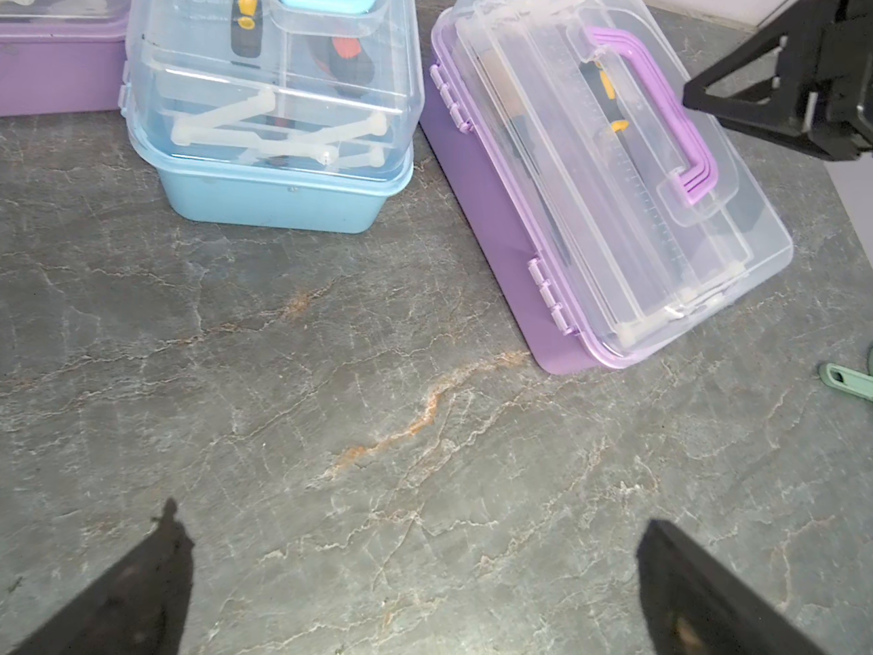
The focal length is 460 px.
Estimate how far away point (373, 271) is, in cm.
34.0
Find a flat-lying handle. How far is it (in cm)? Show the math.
Location: (700, 176)
Opposite edges: (609, 28), (709, 191)
Size in the image = √((709 - 609)² + (191 - 28)²) = 191 px
Physical size ≈ 14.5 cm
Distance = focal length · physical size / size in the image = 460 · 14.5 / 191 = 34.9 cm
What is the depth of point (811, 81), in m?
0.23
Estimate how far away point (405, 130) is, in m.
0.25
